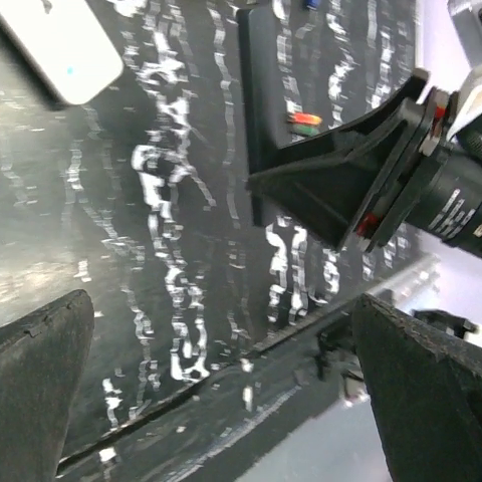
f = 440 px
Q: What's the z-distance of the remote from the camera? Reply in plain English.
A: About 25.5 cm from the camera.
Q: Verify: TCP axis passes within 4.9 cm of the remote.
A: Nope.
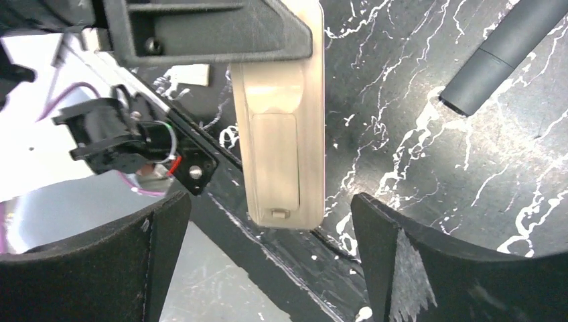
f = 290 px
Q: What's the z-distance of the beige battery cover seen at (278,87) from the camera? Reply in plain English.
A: About 14.7 cm from the camera.
